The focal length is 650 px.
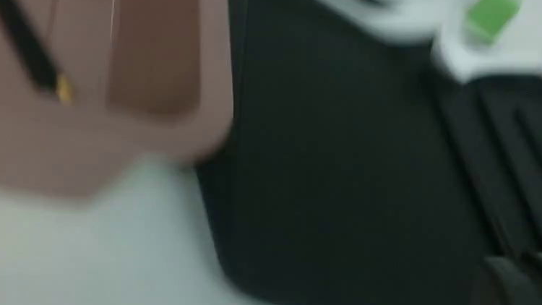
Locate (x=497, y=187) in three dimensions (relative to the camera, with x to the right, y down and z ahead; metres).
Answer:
(0.161, 0.025, 0.467)

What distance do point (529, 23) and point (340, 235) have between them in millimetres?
463

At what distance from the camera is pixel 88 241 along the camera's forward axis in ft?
0.98

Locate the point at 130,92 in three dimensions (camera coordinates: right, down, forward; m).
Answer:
(-0.074, -0.031, 0.342)

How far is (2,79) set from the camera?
325mm

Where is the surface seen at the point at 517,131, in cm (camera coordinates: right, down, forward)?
(19.9, -1.7, 53.0)

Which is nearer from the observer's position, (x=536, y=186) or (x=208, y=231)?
(x=208, y=231)

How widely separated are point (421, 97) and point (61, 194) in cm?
30.5

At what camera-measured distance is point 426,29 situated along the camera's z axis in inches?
21.31

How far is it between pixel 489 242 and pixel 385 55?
0.17m

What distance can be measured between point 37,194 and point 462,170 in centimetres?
29.9

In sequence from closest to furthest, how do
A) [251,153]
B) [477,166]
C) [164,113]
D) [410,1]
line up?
[164,113], [251,153], [477,166], [410,1]

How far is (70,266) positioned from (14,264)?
2.3 centimetres

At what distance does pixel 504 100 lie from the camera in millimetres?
549

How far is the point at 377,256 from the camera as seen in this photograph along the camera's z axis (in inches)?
14.70

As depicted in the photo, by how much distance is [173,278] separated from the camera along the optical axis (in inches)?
12.10

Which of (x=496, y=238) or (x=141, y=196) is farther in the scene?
(x=496, y=238)

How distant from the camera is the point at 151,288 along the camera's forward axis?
0.980 ft

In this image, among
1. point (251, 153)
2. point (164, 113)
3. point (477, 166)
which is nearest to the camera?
point (164, 113)

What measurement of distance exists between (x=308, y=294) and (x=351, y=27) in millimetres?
258

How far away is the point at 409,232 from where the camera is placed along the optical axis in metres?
0.40

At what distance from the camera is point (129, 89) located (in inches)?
13.52

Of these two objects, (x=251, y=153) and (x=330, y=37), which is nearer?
(x=251, y=153)
